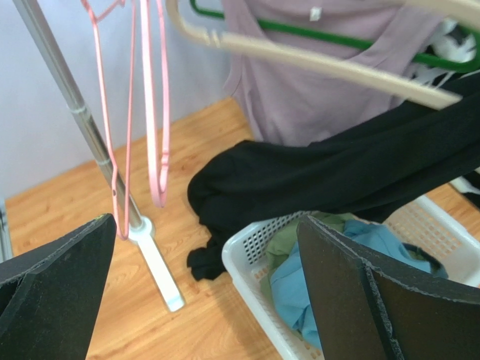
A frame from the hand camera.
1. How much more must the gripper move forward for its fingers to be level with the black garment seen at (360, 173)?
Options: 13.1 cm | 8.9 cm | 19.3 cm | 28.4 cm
19.3 cm
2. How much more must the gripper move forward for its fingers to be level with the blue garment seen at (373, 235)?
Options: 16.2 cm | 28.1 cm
16.2 cm
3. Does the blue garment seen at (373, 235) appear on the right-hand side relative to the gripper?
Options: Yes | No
Yes
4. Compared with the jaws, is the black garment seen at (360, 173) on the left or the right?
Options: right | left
right
